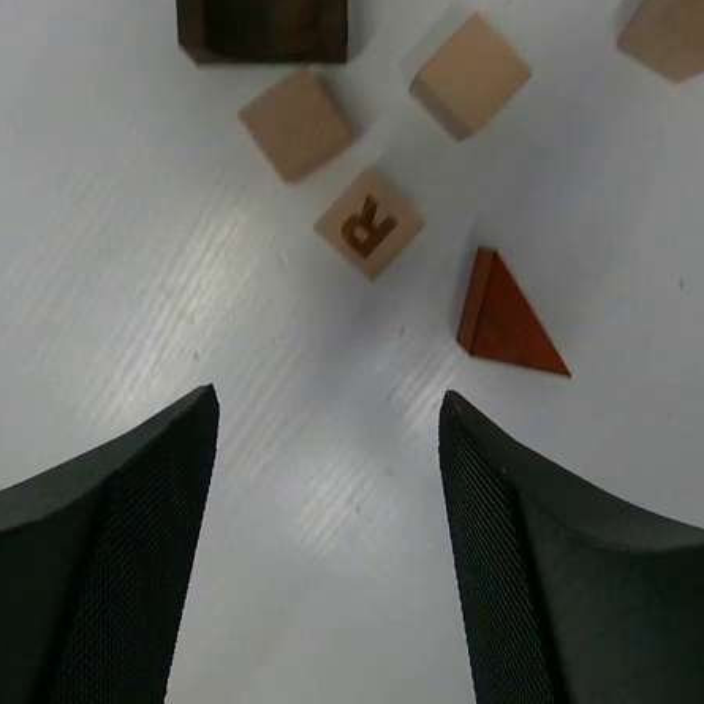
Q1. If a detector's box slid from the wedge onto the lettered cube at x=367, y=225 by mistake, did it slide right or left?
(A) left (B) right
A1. (A) left

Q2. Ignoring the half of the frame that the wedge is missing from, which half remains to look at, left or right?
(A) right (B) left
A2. (A) right

